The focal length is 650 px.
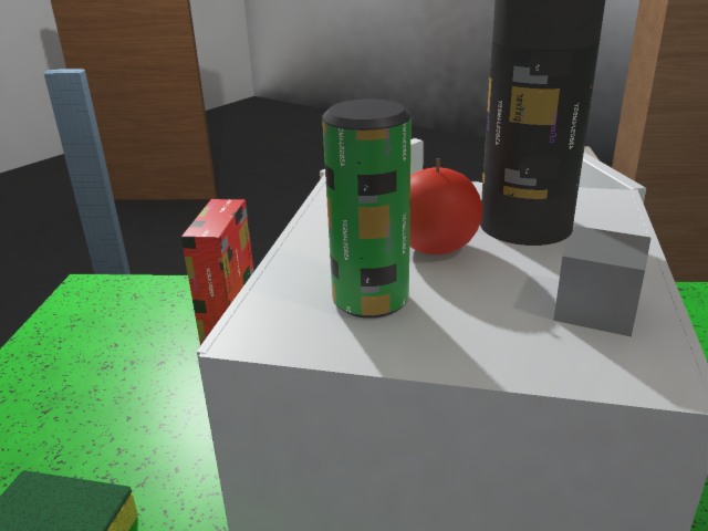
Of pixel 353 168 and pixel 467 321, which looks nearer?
pixel 353 168

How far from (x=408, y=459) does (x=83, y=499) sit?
30.7 cm

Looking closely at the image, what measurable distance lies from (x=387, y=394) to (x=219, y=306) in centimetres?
35.1

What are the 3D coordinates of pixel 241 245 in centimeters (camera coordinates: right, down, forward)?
(-12.5, -2.3, 72.9)

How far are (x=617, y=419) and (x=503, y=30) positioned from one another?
0.896 ft

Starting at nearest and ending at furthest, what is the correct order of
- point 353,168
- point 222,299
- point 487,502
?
point 353,168, point 487,502, point 222,299

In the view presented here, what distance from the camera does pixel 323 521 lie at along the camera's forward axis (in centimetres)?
45.1

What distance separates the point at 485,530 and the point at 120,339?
55.2 centimetres

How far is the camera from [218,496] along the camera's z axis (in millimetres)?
593

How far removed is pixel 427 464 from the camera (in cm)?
40.4

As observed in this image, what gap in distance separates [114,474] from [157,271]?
2081 millimetres

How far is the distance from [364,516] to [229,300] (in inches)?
12.47

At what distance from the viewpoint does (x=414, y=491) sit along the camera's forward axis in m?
0.418

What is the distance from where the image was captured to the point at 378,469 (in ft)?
1.364

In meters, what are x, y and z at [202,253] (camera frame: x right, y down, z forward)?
(-0.153, -0.012, 0.665)

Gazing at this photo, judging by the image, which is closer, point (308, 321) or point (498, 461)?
point (498, 461)

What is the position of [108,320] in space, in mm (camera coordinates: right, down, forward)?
(-320, 72, 856)

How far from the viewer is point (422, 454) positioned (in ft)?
1.317

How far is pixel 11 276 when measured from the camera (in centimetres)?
262.3

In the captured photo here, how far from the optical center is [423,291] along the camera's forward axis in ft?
1.518

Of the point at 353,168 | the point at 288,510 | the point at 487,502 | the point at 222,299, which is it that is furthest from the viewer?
the point at 222,299

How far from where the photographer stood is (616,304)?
40.2cm
